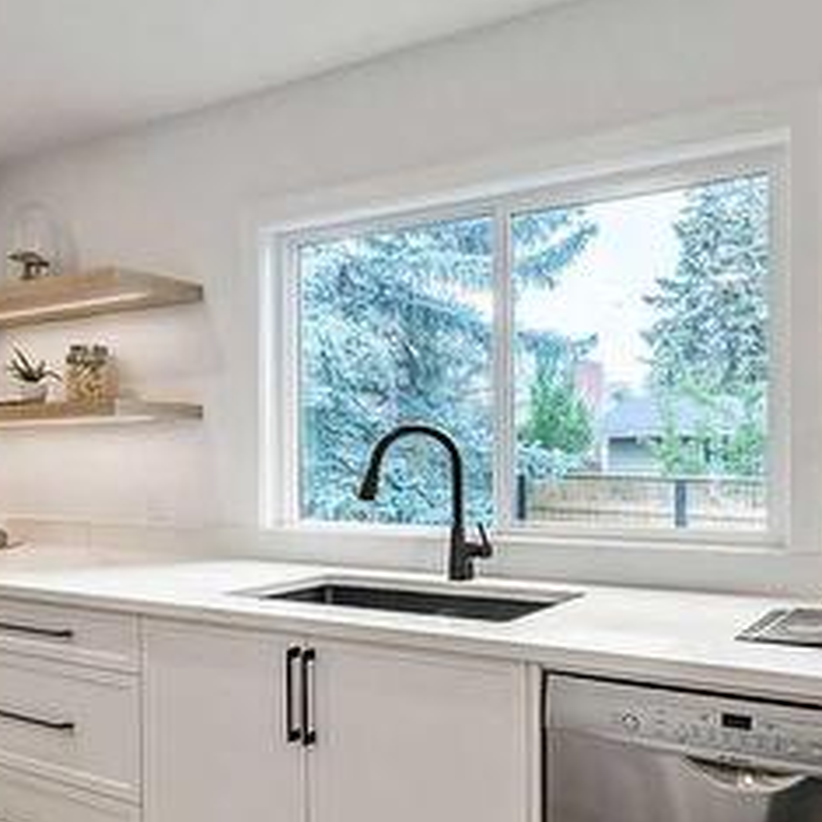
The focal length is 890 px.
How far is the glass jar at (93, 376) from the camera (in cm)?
301.2
